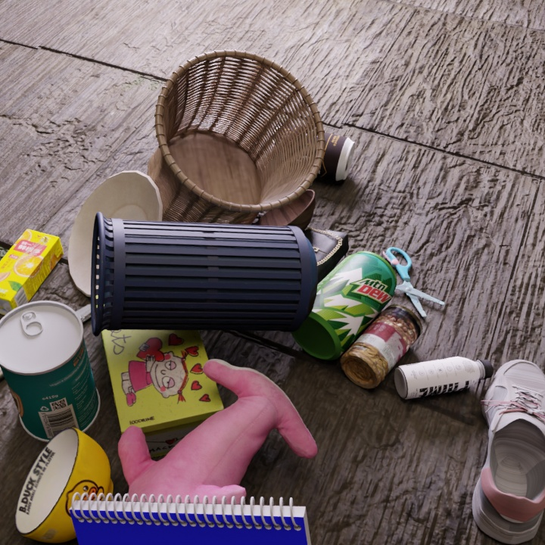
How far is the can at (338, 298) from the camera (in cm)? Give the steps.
Endpoints: (385, 258), (303, 349)
Real span ≈ 16.0 cm
Apparent span = √((385 − 303)² + (349 − 258)²) = 122 px
Focal length ≈ 690 px
Depth = focal length × real span / apparent span = 690 × 16.0 / 122 = 90.5 cm
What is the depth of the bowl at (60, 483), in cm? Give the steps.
Endpoints: (98, 444), (24, 536)
Real span ≈ 12.5 cm
Apparent span = √((98 − 24)² + (536 − 444)²) = 118 px
Depth = focal length × real span / apparent span = 690 × 12.5 / 118 = 73.1 cm
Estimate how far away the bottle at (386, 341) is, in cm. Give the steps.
Endpoints: (413, 311), (350, 380)
Real span ≈ 11.9 cm
Apparent span = √((413 − 350)² + (380 − 311)²) = 93 px
Depth = focal length × real span / apparent span = 690 × 11.9 / 93 = 88.3 cm
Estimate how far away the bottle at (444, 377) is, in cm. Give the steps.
Endpoints: (394, 383), (493, 367)
Real span ≈ 12.2 cm
Apparent span = √((493 − 394)² + (383 − 367)²) = 100 px
Depth = focal length × real span / apparent span = 690 × 12.2 / 100 = 84.2 cm
